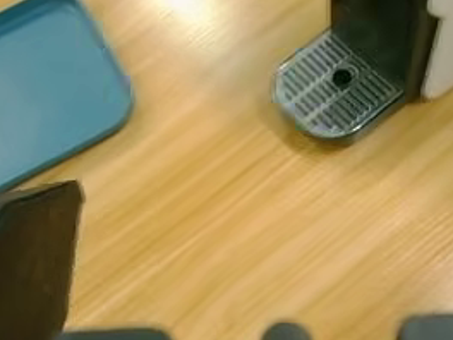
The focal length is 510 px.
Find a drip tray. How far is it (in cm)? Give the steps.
Position in the image: (330, 90)
Opposite edges: (298, 127), (364, 61)
Apparent size = sqrt((364 - 298)^2 + (127 - 61)^2) = 93 px
Physical size: about 7.4 cm
Depth = focal length * physical size / apparent size = 510 * 7.4 / 93 = 40.6 cm
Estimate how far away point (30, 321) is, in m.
0.096
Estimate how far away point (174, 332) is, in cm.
35.1
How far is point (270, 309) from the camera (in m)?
0.351
